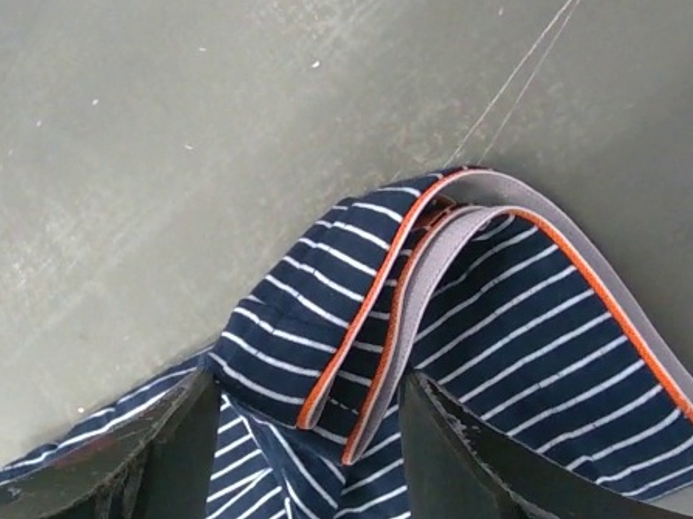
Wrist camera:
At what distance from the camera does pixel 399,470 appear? Its depth is about 16.1 cm.
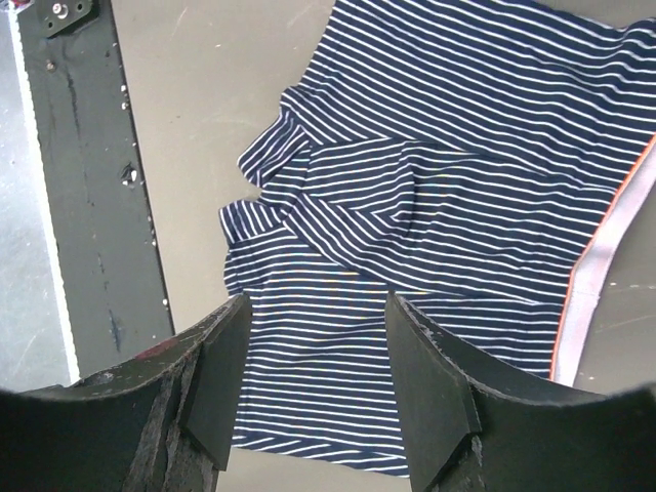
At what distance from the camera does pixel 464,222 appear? Its depth is about 26.1 cm.
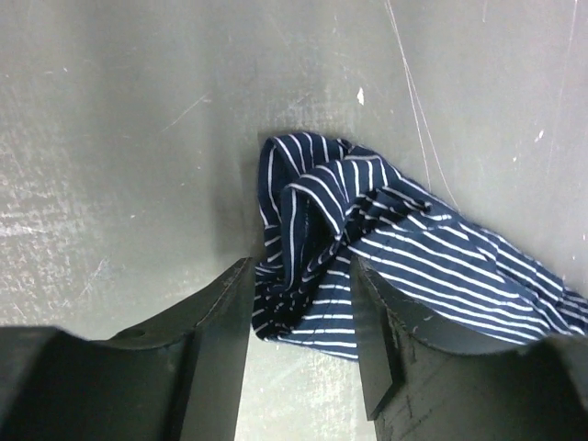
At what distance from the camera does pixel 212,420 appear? Its depth is about 8.6 cm.
